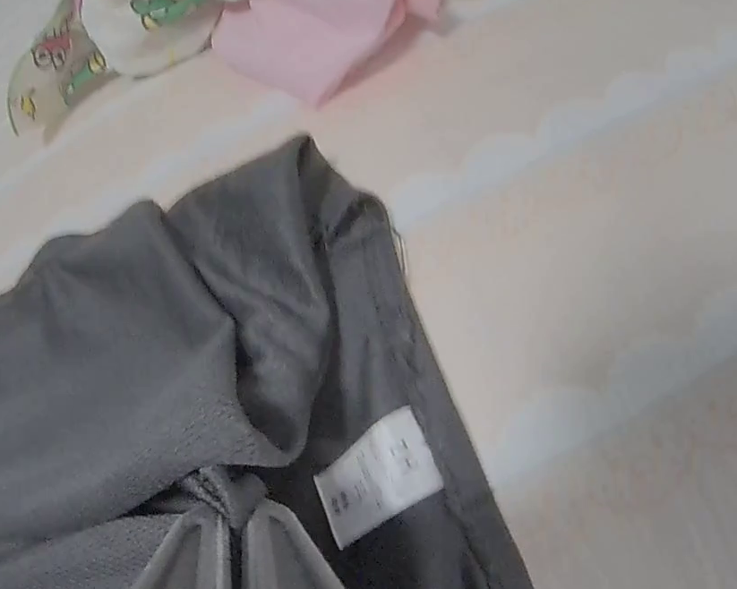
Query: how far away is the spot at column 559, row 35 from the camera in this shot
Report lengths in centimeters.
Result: Approx. 17.0 cm
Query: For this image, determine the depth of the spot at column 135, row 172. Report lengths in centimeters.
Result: Approx. 18.8 cm
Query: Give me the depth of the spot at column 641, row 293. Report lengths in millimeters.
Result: Approx. 123 mm
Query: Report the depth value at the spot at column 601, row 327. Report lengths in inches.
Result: Approx. 4.8 in
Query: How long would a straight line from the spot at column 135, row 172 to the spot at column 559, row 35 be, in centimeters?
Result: Approx. 19.0 cm
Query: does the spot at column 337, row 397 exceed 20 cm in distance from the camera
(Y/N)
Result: N
